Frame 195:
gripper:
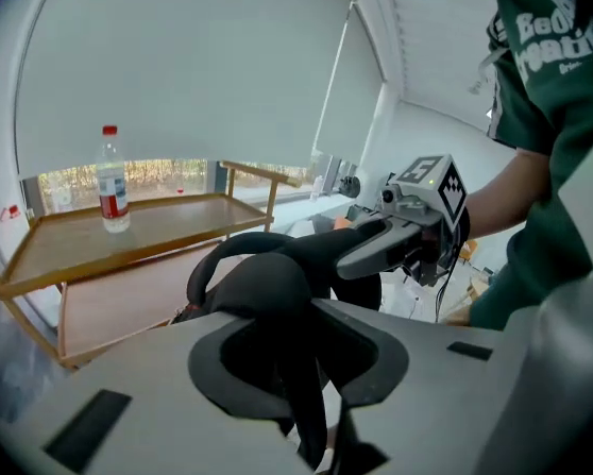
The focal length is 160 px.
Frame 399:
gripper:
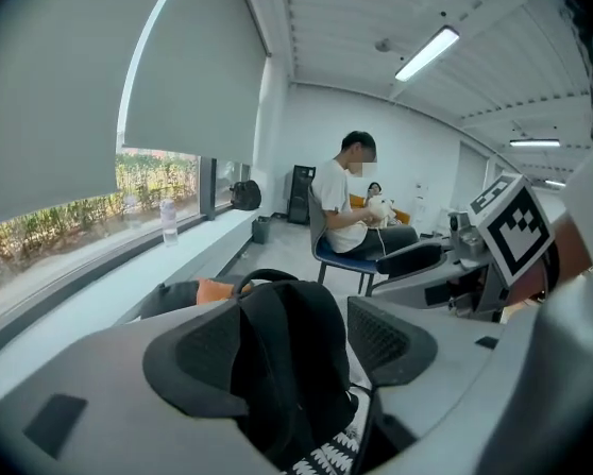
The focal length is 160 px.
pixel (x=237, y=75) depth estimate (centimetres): 109.7
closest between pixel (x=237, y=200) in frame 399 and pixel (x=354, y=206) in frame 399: pixel (x=237, y=200) in frame 399
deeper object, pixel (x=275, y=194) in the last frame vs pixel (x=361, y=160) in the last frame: pixel (x=275, y=194) in the last frame
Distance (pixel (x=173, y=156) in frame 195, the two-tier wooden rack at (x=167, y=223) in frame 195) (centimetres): 44.5
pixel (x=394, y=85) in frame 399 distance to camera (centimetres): 212.9
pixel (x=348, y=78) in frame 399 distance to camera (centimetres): 236.2
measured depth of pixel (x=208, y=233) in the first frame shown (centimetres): 36.4
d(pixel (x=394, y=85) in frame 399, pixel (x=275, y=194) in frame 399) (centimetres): 359.4
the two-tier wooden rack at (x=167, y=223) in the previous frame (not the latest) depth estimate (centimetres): 35.7
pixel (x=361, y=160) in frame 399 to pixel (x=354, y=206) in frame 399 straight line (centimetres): 243.6
